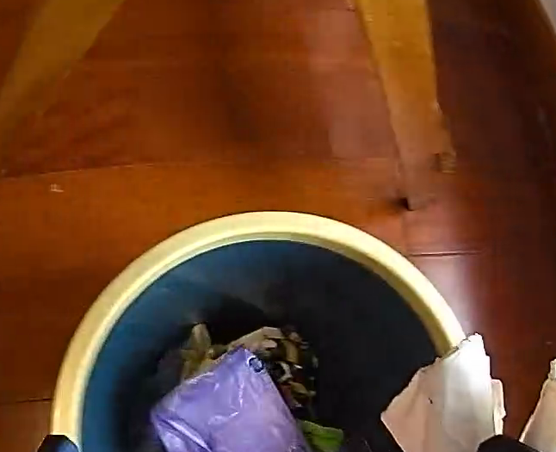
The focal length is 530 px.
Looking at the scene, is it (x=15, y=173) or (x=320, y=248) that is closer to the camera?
(x=320, y=248)

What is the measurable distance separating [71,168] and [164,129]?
0.348ft

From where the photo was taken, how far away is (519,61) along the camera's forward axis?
2.433 feet

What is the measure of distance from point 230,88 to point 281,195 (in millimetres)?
139

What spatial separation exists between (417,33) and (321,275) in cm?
16.7

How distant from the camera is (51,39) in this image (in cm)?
26.3

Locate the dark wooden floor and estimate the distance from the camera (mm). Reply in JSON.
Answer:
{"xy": [268, 91], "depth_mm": 598}

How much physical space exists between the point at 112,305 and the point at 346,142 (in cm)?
41.6

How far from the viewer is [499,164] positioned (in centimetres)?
65.6

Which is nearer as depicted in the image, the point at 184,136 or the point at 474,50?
the point at 184,136

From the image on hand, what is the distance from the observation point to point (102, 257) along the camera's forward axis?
0.496m

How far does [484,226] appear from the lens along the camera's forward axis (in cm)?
61.7

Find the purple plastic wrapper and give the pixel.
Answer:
(237, 448)

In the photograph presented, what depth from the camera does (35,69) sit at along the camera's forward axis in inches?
11.12

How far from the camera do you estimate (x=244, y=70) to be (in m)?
0.601

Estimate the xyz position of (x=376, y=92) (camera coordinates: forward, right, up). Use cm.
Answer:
(63.7, 12.4, 16.7)

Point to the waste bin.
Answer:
(87,384)

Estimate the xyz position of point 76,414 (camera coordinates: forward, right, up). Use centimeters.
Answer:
(22.9, -9.6, -8.9)

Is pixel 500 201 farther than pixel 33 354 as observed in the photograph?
Yes

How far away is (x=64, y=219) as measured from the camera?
496 mm
